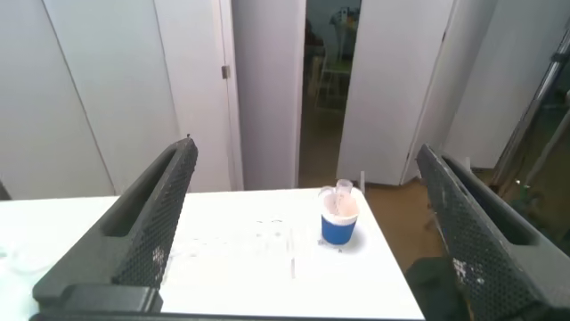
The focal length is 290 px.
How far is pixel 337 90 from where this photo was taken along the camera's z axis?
2662mm

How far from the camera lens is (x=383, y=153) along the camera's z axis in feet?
5.58

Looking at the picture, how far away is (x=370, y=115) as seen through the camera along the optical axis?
5.198 ft

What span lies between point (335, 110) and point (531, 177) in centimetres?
173.3

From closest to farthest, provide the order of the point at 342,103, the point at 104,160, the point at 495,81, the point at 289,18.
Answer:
1. the point at 289,18
2. the point at 104,160
3. the point at 495,81
4. the point at 342,103

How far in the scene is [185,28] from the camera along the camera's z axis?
3.413ft

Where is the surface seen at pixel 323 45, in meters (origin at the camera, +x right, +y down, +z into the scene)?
(0.499, -1.427, 3.498)

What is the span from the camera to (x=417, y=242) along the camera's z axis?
1.46 m

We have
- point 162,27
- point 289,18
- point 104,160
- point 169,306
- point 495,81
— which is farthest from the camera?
point 495,81

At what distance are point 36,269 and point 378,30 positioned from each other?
4.752 ft

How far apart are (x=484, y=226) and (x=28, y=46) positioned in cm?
153.4

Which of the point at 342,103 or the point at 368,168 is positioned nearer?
the point at 368,168

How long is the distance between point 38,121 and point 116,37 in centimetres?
52.7

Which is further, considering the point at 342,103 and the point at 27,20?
the point at 342,103

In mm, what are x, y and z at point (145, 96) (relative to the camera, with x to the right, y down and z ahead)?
(-610, -298, 1282)

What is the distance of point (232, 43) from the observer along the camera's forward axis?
95.2 cm

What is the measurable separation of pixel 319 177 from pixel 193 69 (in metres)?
1.15

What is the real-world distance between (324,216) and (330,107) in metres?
2.47

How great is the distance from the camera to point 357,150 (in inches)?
67.29

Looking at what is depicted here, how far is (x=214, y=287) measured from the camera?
49.8 cm

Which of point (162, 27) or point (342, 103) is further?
point (342, 103)

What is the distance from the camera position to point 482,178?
73.61 inches

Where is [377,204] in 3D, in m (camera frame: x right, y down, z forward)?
(0.554, 0.239, 1.694)
